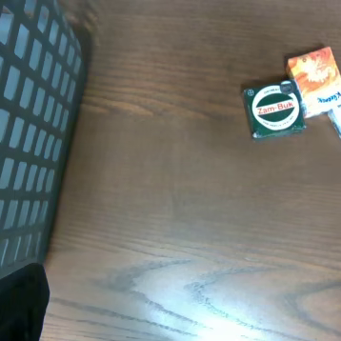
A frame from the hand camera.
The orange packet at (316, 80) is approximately 0.051 metres in width.
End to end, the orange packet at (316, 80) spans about 0.075 metres.
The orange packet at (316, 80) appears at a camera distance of 0.369 metres.
